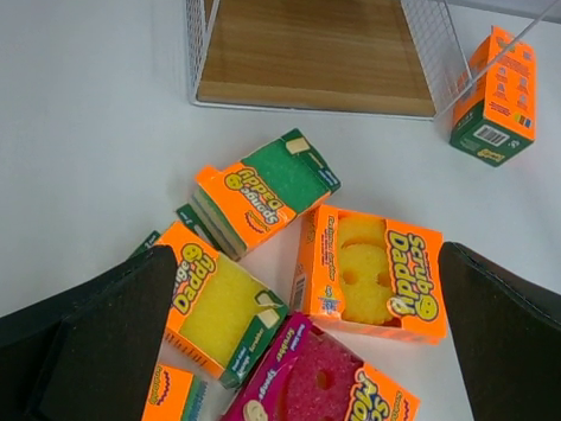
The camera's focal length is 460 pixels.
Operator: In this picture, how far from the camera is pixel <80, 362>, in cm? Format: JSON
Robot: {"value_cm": 9.3}
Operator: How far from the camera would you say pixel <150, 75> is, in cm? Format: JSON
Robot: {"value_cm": 47.4}
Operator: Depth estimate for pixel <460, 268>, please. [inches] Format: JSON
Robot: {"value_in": 5.0}
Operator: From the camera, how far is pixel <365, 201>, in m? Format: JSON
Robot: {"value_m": 0.493}
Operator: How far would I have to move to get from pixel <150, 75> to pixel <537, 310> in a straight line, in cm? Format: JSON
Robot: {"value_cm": 45.6}
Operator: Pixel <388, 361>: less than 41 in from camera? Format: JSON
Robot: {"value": true}
